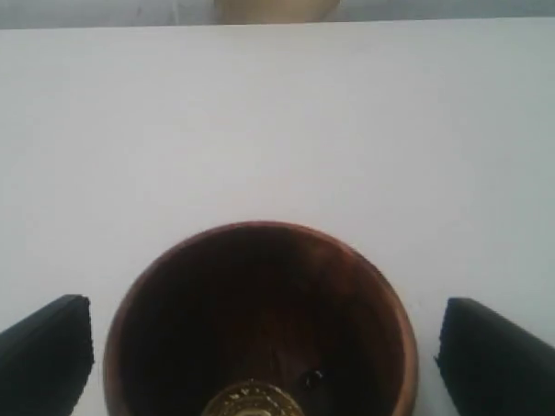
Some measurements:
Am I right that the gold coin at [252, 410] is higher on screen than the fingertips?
no
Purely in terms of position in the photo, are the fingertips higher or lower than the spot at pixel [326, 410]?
higher
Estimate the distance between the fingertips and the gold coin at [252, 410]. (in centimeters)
4.6 centimeters
